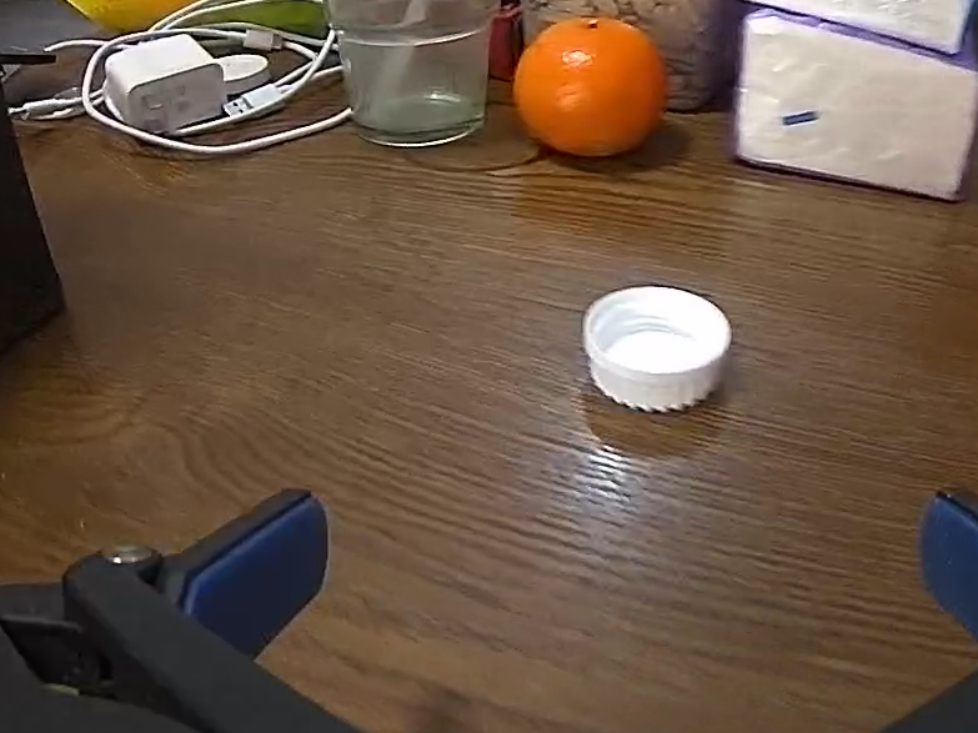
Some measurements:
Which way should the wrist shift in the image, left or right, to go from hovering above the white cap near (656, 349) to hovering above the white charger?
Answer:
left
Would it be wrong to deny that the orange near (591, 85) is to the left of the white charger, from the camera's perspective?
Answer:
no
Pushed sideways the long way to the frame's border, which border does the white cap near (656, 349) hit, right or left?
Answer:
left
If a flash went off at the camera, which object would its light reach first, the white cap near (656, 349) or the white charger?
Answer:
the white cap
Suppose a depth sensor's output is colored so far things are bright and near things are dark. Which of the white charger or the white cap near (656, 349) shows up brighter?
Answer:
the white charger
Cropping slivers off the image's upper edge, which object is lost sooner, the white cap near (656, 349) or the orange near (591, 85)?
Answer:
the orange
